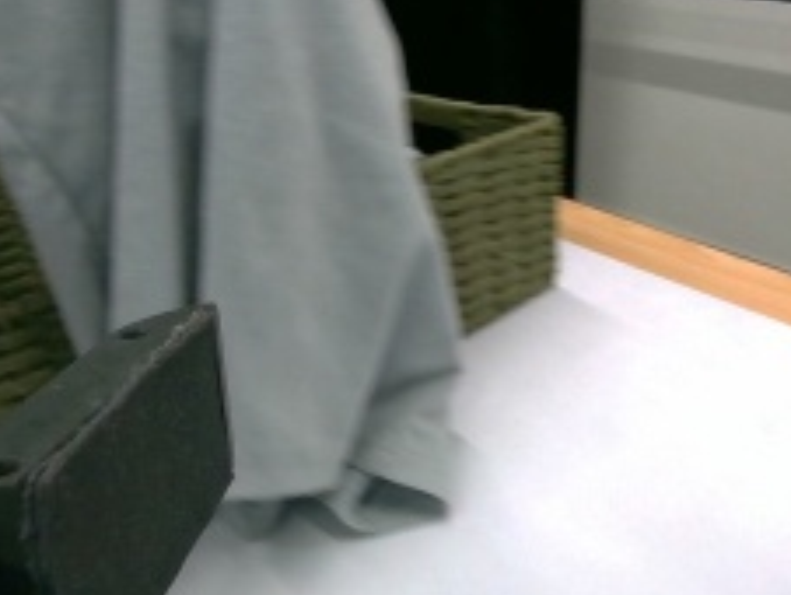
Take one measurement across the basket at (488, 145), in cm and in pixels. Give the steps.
True size ≈ 13.1 cm
Opposite edges: (483, 105), (518, 301)
Size in the image = √((518 − 483)² + (301 − 105)²) = 199 px
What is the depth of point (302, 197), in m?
0.29
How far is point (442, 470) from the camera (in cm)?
35.2
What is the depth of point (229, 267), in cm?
28.1
